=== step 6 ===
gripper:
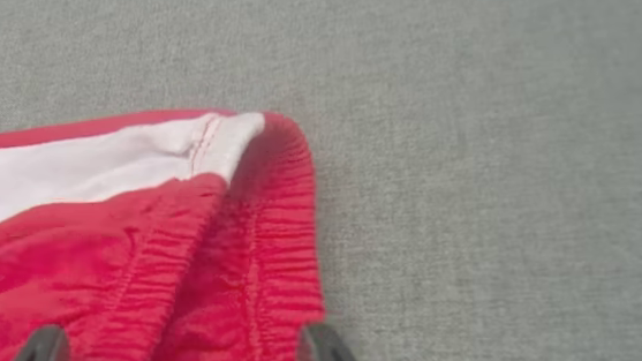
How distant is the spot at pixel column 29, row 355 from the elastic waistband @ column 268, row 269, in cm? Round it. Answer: 7 centimetres
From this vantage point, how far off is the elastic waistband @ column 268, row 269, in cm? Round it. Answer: 14 centimetres
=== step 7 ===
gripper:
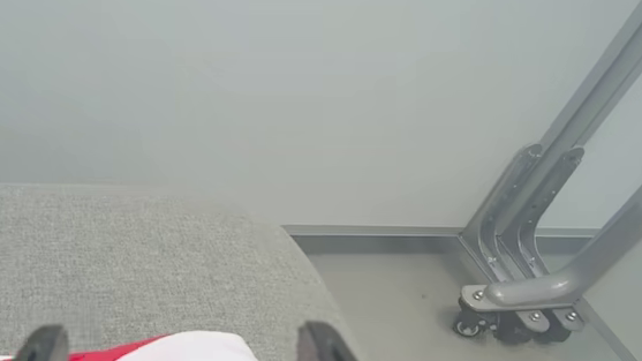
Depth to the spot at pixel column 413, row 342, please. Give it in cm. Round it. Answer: 80 centimetres
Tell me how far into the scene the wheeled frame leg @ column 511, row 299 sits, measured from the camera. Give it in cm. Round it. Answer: 86 centimetres
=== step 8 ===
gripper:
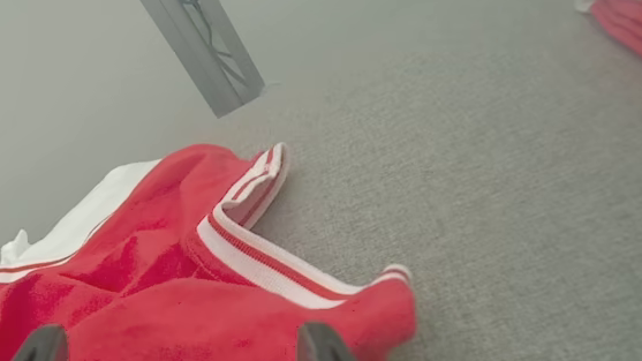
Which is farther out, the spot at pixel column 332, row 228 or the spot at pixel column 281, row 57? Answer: The spot at pixel column 281, row 57
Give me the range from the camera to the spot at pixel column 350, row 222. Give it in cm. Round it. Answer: 22 centimetres
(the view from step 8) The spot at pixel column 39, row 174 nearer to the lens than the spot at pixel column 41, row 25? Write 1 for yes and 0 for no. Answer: 0
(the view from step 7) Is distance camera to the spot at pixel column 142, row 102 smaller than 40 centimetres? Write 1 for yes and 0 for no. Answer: 0
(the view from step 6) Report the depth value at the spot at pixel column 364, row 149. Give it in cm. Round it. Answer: 17 centimetres
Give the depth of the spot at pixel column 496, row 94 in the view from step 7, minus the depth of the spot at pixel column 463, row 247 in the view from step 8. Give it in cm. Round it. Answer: 61 centimetres
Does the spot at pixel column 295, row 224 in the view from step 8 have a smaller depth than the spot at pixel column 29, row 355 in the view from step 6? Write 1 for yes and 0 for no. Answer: 0
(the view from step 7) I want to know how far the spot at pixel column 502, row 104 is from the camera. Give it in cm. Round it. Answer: 82 centimetres
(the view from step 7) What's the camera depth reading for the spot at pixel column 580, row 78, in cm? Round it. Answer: 84 centimetres
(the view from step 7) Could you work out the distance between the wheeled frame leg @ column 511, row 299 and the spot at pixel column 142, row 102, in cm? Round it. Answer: 57 centimetres
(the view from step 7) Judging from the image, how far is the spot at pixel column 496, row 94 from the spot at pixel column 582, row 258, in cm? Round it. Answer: 27 centimetres
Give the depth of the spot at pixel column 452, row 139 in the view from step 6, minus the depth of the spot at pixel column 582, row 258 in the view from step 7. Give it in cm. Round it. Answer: -71 centimetres
